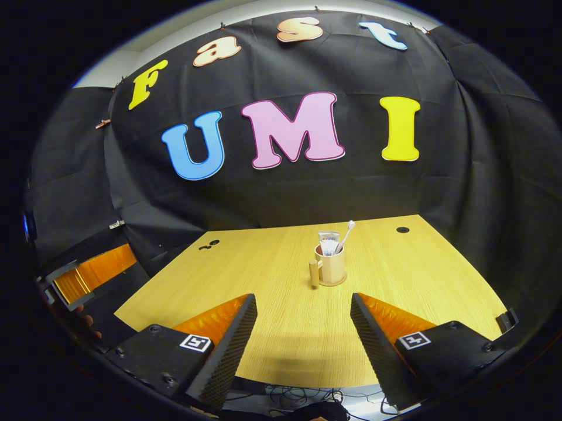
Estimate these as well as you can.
**Looking at this photo, what's the depth of the surface at <335, 154>?
[A] 17.1 in
[B] 26.2 in**
[B] 26.2 in

**Looking at this photo, what's the depth of the surface at <180, 275>?
[A] 13.6 in
[B] 45.8 in
[C] 7.4 in
[D] 25.0 in**
[D] 25.0 in

**Looking at this photo, what's the depth of the surface at <387, 307>?
[A] 2.2 in
[B] 3.9 in
[C] 7.0 in**
[B] 3.9 in

**Looking at this photo, what's the depth of the surface at <235, 246>?
[A] 18.8 in
[B] 52.7 in
[C] 31.5 in**
[C] 31.5 in

**Looking at this photo, what's the depth of the surface at <284, 123>?
[A] 12.4 in
[B] 25.0 in**
[B] 25.0 in

**Looking at this photo, what's the depth of the surface at <268, 299>?
[A] 8.7 in
[B] 17.4 in**
[B] 17.4 in

